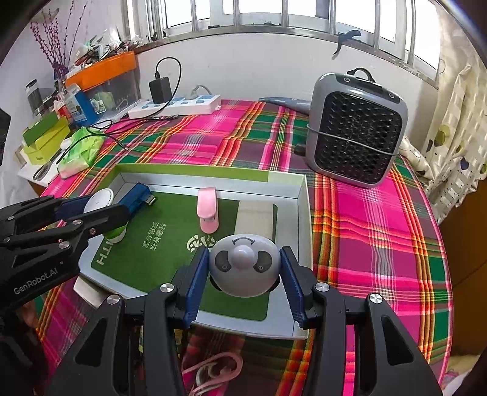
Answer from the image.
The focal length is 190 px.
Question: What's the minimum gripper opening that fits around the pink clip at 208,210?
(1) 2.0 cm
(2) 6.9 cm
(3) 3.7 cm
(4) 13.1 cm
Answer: 1

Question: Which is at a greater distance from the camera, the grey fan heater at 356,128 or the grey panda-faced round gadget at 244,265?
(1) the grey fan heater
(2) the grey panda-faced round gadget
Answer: 1

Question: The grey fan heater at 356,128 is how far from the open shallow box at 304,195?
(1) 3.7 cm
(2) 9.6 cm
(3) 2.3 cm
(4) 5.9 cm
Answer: 2

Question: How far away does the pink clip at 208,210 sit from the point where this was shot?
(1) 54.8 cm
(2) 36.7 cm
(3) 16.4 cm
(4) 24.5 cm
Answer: 3

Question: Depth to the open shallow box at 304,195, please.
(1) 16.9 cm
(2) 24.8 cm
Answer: 1

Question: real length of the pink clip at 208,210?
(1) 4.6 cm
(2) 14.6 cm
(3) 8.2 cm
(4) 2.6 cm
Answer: 1

